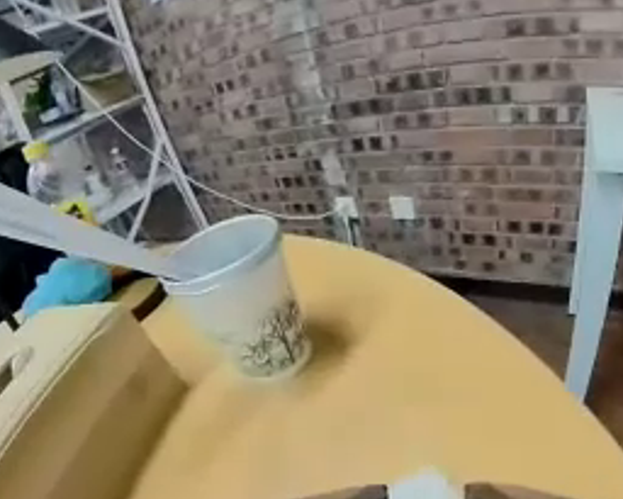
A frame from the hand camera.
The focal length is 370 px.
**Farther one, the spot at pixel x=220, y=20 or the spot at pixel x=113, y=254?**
The spot at pixel x=220, y=20

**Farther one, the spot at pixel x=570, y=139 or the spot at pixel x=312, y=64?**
The spot at pixel x=312, y=64

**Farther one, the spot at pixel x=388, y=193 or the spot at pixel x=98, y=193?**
The spot at pixel x=98, y=193

